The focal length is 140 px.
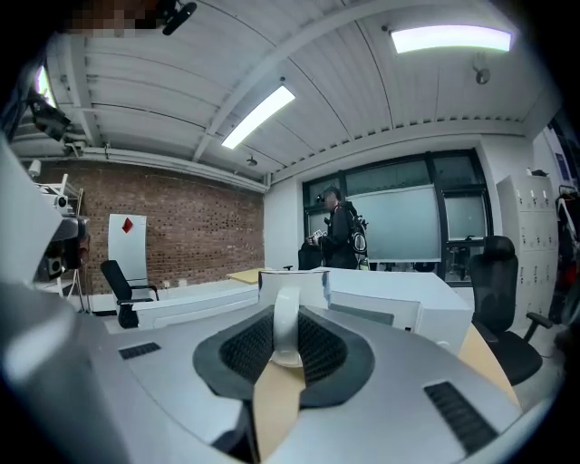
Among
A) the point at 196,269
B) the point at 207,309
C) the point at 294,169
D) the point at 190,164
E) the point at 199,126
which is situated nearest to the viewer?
the point at 207,309

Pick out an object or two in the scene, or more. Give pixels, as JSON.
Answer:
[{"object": "person", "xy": [337, 237]}]

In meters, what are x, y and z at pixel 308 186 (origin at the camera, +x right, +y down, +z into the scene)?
(0.480, -1.226, 3.167)

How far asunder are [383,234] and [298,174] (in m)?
2.12

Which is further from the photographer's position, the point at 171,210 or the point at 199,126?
the point at 171,210

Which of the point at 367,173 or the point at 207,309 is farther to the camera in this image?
the point at 367,173

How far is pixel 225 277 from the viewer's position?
275.1 centimetres

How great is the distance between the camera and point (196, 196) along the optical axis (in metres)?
2.37

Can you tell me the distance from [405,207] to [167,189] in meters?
4.21

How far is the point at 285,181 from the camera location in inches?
125.66

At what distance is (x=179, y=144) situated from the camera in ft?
5.87

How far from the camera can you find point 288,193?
3120 millimetres

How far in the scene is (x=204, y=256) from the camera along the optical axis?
96.67 inches

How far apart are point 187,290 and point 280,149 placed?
309.3 centimetres

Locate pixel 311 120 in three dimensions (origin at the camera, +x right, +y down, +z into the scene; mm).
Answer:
(331, -1709, 1638)

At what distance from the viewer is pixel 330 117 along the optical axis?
5.132 ft

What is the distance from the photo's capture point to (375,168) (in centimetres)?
221.0

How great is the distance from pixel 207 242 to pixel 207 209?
66.1 centimetres
